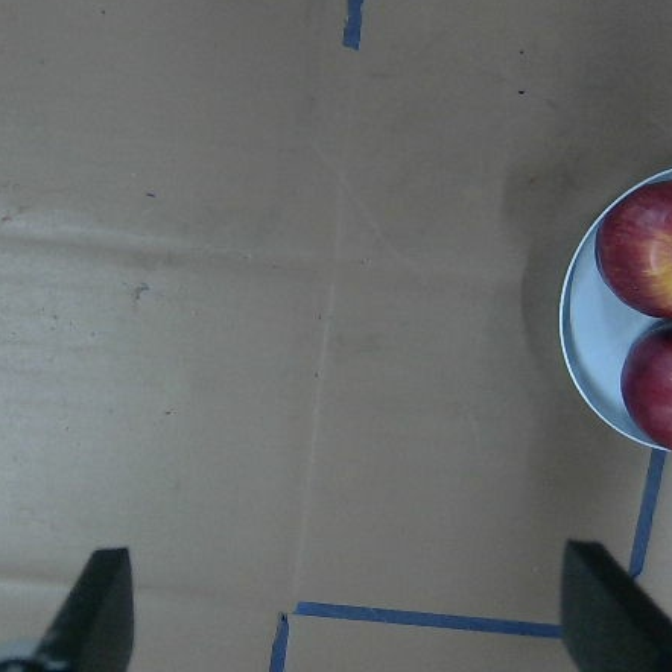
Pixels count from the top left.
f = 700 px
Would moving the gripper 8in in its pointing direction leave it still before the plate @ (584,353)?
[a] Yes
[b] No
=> a
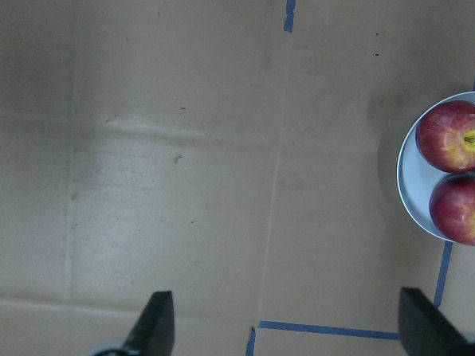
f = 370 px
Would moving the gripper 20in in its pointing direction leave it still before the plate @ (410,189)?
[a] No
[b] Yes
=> a
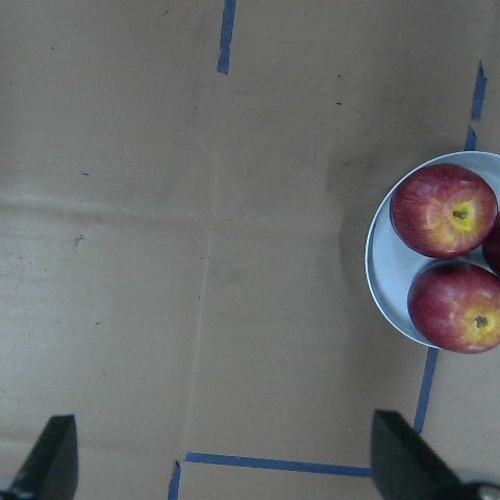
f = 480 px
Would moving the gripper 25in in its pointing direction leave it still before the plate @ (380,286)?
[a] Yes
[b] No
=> b
